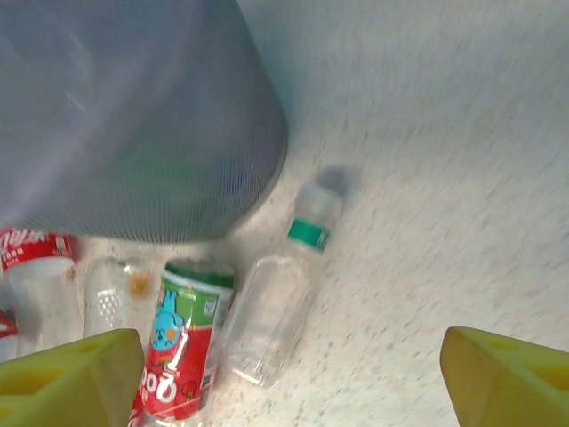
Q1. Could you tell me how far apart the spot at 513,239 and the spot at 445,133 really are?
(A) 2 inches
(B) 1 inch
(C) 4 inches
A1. C

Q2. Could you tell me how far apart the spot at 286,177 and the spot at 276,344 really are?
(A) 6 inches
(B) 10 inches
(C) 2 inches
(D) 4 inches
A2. A

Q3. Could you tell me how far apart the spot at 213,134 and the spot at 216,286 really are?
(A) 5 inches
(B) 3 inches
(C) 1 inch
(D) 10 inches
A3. A

